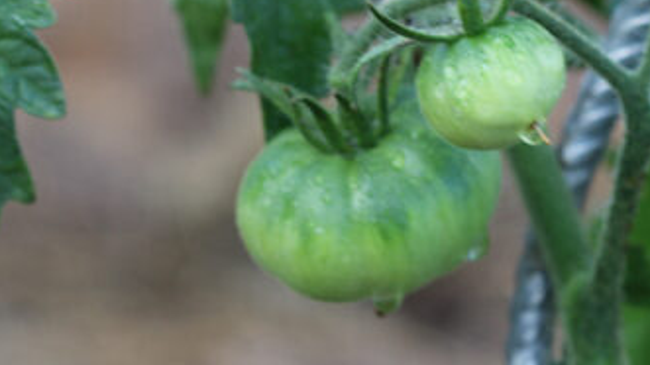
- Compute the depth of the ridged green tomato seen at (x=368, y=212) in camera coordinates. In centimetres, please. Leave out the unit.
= 44.1
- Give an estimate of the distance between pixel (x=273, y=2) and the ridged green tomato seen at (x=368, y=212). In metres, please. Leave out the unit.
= 0.057
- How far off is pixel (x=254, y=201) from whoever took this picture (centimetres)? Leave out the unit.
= 44.9
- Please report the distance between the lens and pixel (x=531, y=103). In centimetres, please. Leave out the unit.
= 41.0
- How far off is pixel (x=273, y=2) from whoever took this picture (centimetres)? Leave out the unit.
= 46.5
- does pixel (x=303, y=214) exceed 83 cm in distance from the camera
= no
